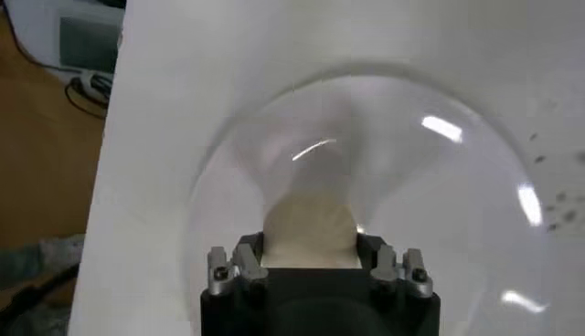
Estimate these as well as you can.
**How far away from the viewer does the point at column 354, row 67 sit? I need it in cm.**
Approximately 28.0 centimetres.

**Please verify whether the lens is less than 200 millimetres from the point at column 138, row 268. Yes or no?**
No.

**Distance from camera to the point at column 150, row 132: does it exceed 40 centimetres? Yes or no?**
No.

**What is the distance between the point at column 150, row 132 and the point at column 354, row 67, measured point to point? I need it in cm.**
Roughly 19.9 centimetres.

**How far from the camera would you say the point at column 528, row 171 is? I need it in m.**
The point at column 528, row 171 sits about 0.284 metres away.

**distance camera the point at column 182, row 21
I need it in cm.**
I'd estimate 27.9 centimetres.

